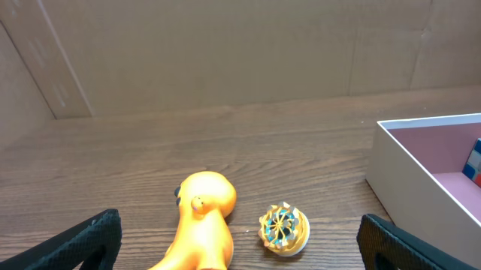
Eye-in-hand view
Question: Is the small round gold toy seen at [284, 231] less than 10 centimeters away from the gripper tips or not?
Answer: no

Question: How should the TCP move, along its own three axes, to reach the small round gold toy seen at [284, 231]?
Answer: 0.044 meters right, then 0.123 meters down, then 0.107 meters forward

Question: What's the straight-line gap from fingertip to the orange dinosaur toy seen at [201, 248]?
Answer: 0.128 meters

